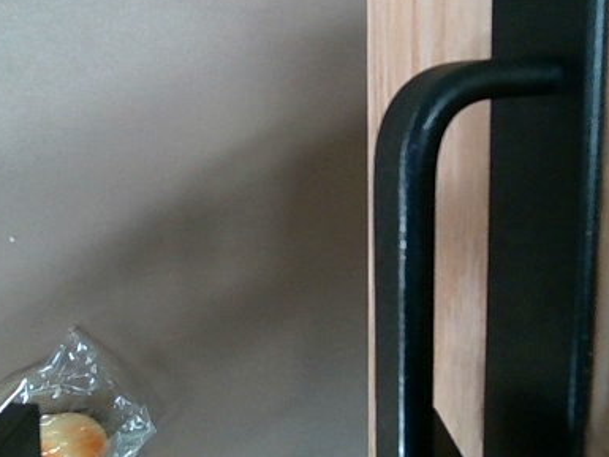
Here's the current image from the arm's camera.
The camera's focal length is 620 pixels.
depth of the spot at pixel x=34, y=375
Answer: 32.5 cm
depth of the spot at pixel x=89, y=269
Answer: 32.2 cm
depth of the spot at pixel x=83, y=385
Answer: 33.6 cm
